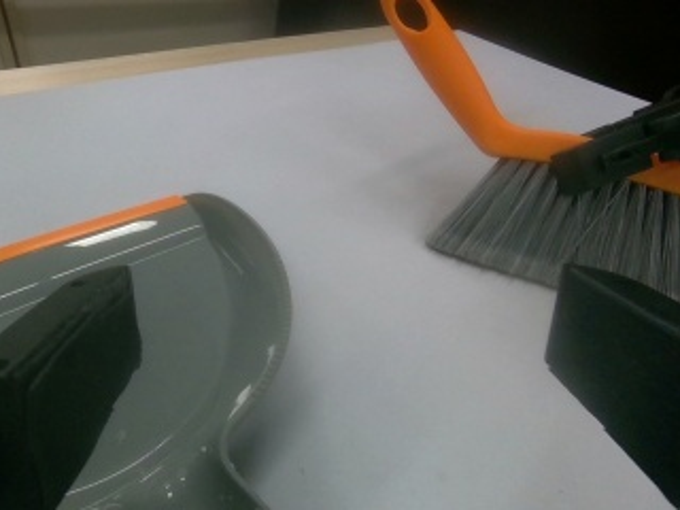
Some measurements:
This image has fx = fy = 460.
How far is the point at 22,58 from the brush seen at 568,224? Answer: Roughly 1.452 m in a straight line.
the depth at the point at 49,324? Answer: It's roughly 0.066 m from the lens.
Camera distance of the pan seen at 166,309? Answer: Looks like 0.193 m.
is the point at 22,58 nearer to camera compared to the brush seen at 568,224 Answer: no
